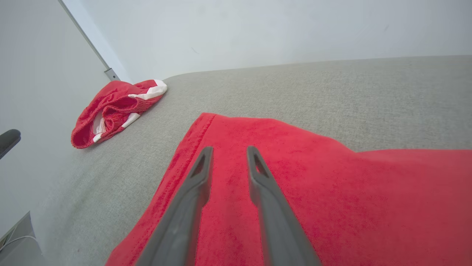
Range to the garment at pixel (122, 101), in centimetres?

35.0cm

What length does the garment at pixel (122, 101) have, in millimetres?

212mm

